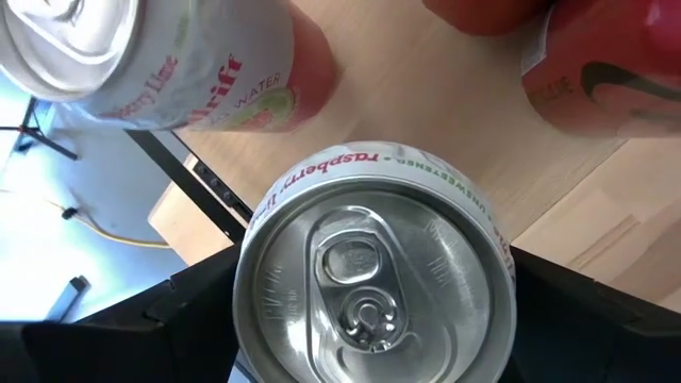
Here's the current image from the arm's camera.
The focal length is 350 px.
Q: If the end effector should aim straight at the red can at (601, 60), what in-plane move is needed? Roughly is fine.
A: 5 cm to the right and 6 cm up
Q: Measure how far the canned beverage at (375, 297) is from the gripper's fingertips. Roughly is fine.
A: 3 cm
